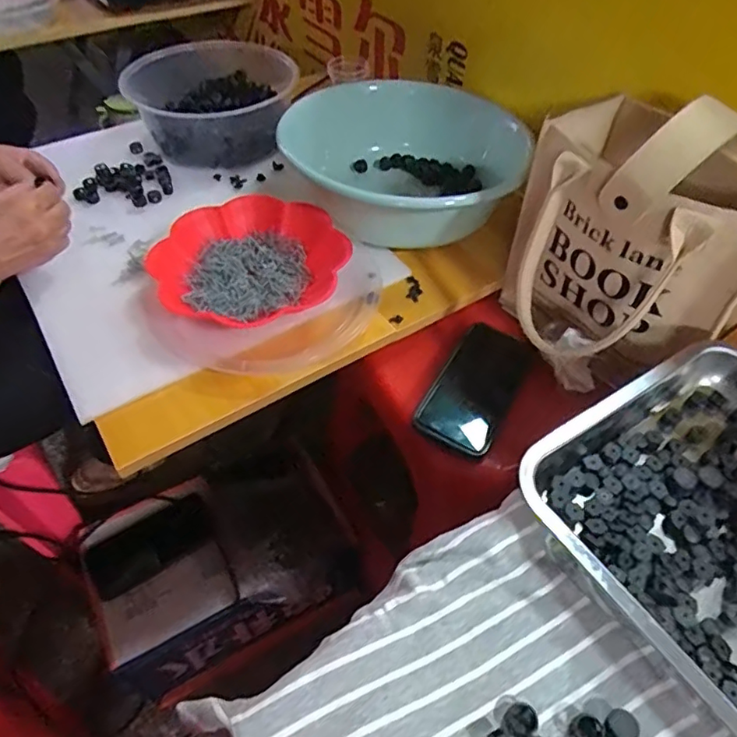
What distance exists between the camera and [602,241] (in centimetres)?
50.4

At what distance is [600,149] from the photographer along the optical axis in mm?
590

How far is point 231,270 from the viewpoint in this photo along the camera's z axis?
1.997ft

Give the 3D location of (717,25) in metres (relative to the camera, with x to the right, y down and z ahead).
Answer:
(0.775, -0.761, 1.242)

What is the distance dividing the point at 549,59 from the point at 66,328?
1.254m

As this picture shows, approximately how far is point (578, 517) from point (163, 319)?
44.5 centimetres

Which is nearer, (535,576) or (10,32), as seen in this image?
(535,576)

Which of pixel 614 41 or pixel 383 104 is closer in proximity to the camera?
pixel 383 104

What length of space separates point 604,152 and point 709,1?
3.288ft

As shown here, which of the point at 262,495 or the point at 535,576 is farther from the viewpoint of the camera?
the point at 262,495

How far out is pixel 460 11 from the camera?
1257 mm

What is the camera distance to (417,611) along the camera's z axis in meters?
0.365

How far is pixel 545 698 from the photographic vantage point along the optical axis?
1.099 ft

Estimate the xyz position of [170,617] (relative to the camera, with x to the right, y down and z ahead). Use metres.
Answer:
(-0.244, 0.306, 0.689)

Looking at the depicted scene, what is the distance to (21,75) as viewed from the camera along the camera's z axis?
114.1 cm

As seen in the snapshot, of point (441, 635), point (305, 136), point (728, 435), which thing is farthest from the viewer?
point (305, 136)

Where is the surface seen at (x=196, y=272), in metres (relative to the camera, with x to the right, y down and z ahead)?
(-0.184, -0.103, 0.599)

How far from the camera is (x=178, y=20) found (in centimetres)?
107.8

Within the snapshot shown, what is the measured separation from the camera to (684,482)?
41.3 centimetres

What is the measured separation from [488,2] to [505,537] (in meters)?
1.275

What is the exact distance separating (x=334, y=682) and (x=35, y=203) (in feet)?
1.643

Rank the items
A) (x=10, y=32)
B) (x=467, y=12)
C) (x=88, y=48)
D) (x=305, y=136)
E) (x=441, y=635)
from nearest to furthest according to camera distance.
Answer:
(x=441, y=635) < (x=305, y=136) < (x=10, y=32) < (x=88, y=48) < (x=467, y=12)

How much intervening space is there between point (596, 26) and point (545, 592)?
1378 millimetres
